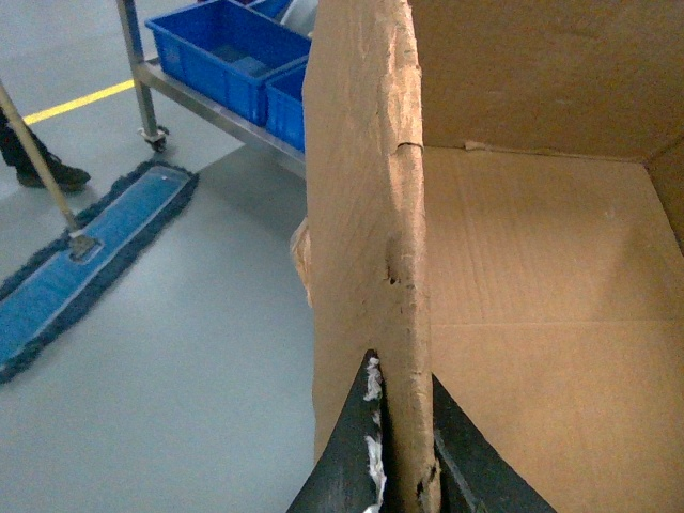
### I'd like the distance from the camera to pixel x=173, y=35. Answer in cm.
The camera is 121.0 centimetres from pixel x=173, y=35.

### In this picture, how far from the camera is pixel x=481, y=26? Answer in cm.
I'd estimate 24.0 centimetres.

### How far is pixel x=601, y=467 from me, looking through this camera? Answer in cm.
It's about 26.7 centimetres away.

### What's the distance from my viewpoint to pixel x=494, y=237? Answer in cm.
The camera is 32.0 centimetres from pixel x=494, y=237.

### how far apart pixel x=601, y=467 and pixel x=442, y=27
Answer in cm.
They're about 27.9 centimetres apart.

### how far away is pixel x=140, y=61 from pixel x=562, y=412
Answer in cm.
Somewhere around 155.7 centimetres.

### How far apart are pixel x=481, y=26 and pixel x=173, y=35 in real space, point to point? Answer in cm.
Roughly 124.6 centimetres in a straight line.

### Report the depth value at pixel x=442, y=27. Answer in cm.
Around 23.8 centimetres.

